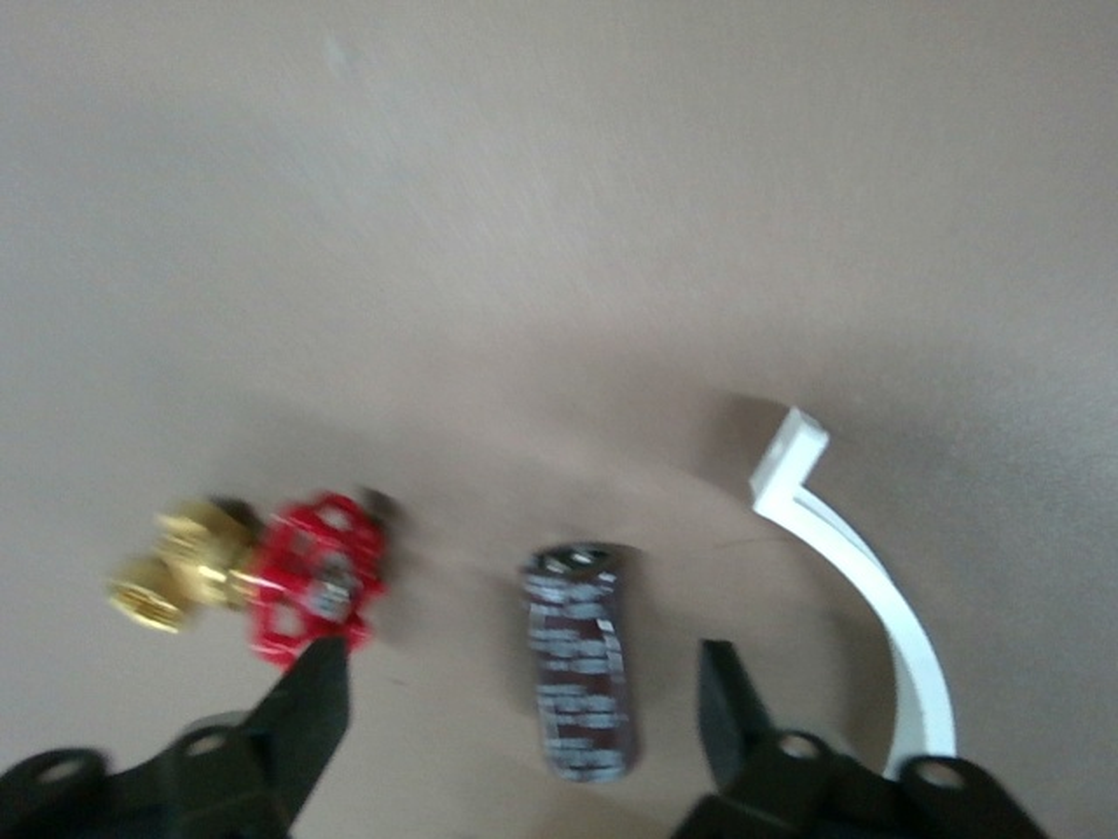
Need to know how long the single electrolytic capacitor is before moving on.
~6.4 cm

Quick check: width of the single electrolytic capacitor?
~2.5 cm

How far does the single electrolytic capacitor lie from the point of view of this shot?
~17.9 cm

